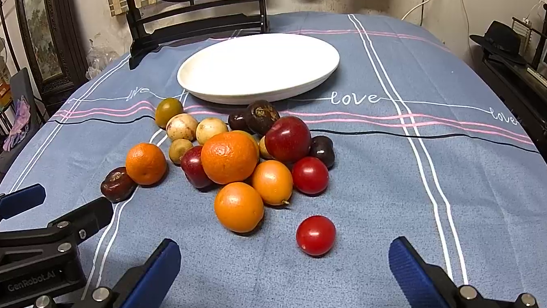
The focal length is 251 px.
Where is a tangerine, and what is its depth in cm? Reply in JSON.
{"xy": [239, 208], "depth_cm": 18.0}
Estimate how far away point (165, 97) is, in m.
0.371
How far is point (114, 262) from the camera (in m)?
0.175
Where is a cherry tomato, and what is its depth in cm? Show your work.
Position in the image: (315, 235)
Edge pixels: (301, 250), (331, 221)
Size in the image = sqrt((331 - 301)^2 + (250 - 221)^2) = 42 px
Physical size: about 3.0 cm
Distance = focal length * physical size / size in the image = 251 * 3.0 / 42 = 17.9 cm
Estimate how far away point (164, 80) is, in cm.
40.9
